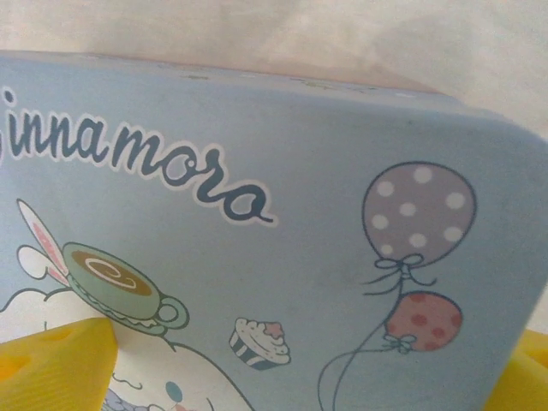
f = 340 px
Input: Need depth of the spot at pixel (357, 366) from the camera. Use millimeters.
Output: That's 72mm.
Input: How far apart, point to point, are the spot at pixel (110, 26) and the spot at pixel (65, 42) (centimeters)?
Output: It's about 2.9cm.
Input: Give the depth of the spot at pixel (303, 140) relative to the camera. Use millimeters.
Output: I'd estimate 61mm.
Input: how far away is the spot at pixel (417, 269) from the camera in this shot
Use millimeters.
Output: 63mm.
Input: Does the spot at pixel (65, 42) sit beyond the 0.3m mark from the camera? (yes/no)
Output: no
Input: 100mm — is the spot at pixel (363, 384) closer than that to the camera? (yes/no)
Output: yes
